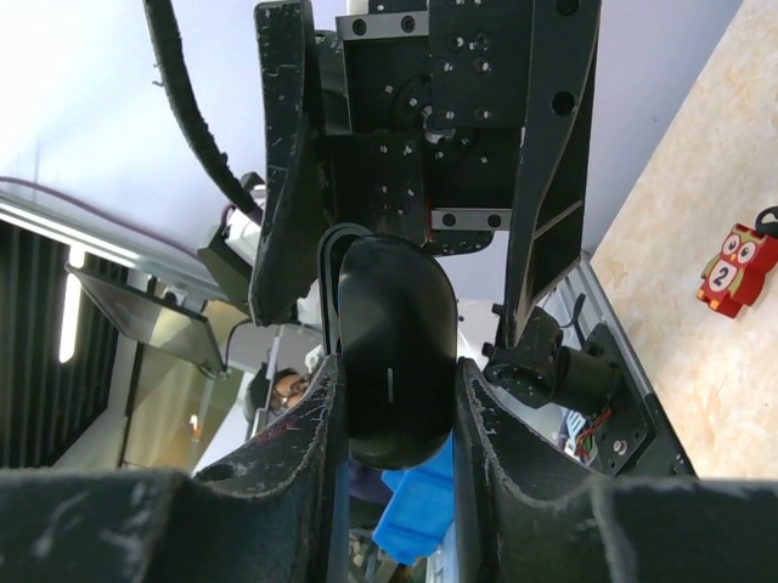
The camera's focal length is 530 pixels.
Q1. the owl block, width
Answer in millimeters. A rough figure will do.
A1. about 44 millimeters

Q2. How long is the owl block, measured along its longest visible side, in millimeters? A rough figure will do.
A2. about 68 millimeters

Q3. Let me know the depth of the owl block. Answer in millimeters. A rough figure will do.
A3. about 414 millimeters

